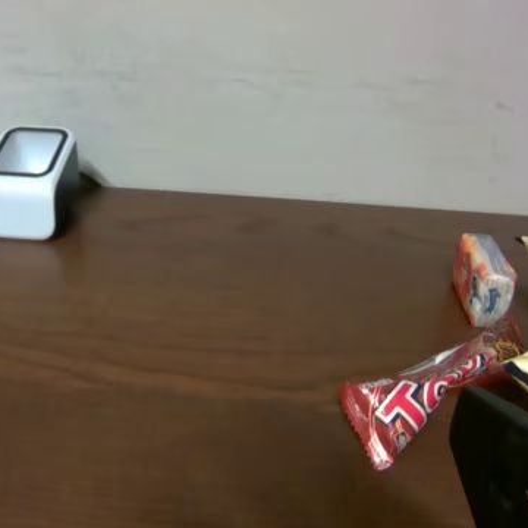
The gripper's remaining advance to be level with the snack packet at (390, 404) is 17.3 cm.
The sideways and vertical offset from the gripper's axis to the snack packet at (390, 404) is 12.2 cm right and 14.3 cm down.
